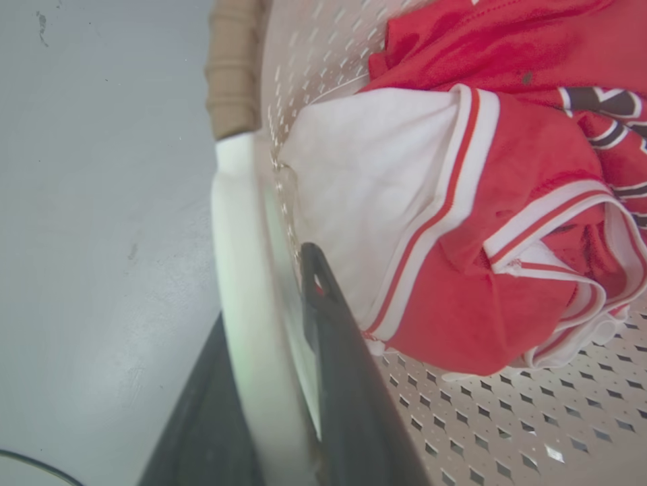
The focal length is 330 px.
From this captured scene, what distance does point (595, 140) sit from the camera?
0.206m

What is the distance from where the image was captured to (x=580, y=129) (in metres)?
0.203

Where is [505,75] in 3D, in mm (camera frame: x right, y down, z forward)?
(110, -101, 203)

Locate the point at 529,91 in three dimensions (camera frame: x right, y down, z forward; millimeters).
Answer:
(124, -92, 203)

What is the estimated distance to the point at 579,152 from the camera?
0.665 ft

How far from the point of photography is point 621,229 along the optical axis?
0.686 ft

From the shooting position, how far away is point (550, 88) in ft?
0.653

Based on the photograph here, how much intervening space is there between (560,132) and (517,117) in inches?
1.15

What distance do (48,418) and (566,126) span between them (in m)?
0.471

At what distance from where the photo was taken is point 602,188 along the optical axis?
206 mm

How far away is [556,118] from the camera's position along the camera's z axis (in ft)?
0.644

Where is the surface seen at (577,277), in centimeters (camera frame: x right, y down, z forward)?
(15.8, 2.1, 21.5)

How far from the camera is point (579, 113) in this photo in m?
0.200

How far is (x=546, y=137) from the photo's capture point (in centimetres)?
19.6
